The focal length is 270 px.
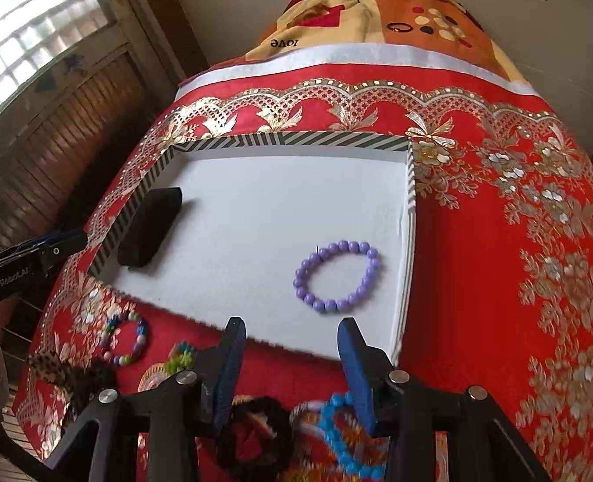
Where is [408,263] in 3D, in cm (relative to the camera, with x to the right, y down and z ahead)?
(8.1, 1.5, 18.4)

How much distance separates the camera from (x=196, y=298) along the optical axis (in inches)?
9.43

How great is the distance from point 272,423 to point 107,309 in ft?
0.790

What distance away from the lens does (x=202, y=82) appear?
0.450 meters

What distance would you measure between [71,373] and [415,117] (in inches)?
21.18

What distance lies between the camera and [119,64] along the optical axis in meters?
0.468

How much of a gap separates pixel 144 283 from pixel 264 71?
1.295 ft

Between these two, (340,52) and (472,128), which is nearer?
(472,128)

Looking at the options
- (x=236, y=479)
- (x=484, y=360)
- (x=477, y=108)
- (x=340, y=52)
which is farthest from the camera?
(x=340, y=52)

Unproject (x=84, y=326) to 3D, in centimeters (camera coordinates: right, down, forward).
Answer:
(-26.9, 10.5, 25.4)

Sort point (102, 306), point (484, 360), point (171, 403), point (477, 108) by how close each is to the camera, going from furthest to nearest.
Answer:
point (477, 108), point (102, 306), point (484, 360), point (171, 403)

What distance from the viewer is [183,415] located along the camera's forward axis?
5.7 centimetres

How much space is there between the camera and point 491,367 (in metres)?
0.150

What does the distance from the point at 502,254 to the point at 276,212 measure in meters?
0.229

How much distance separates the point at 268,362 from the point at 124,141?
659 mm

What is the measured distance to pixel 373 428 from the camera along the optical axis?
62 millimetres

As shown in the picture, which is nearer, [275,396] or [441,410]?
[441,410]

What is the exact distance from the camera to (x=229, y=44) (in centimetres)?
66.1

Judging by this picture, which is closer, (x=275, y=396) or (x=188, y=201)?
(x=275, y=396)

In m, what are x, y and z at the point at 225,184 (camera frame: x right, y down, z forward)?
(-0.088, -0.071, 0.323)

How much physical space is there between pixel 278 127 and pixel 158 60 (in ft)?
1.816

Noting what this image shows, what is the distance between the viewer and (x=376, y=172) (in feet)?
0.917

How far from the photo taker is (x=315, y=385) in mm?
178
